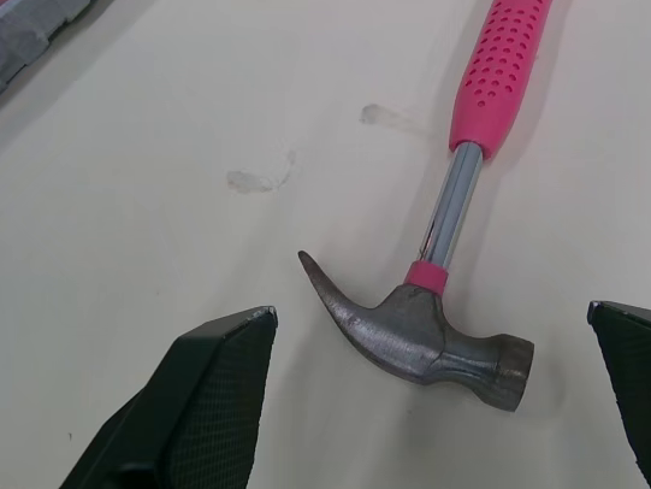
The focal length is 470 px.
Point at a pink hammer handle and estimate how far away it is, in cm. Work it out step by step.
Pixel: (490, 95)
Endpoints: (472, 57), (528, 74)
Size in pixels = sqrt((528 - 472)^2 + (74 - 57)^2) = 59 px
Actual size ≈ 2.0 cm
Distance = focal length * actual size / size in pixels = 470 * 2.0 / 59 = 15.9 cm
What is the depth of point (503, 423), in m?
0.134
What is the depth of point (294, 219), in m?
0.168
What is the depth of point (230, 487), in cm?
7.4
